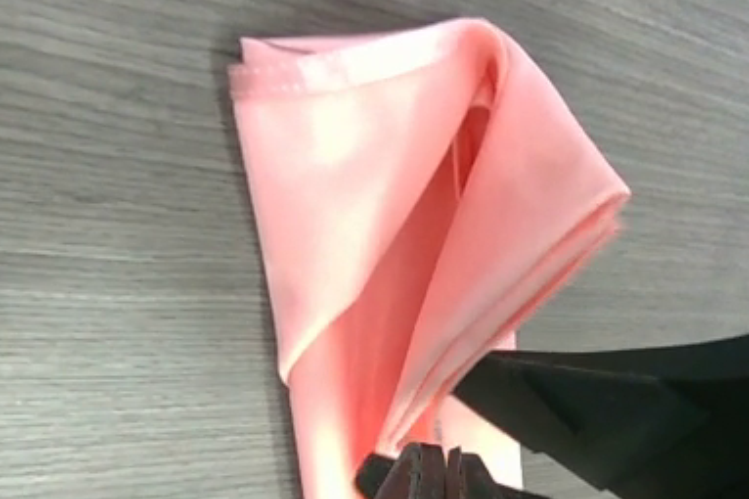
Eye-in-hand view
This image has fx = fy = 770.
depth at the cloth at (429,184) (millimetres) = 206
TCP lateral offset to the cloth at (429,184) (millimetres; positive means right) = -4
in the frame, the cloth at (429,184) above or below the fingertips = above
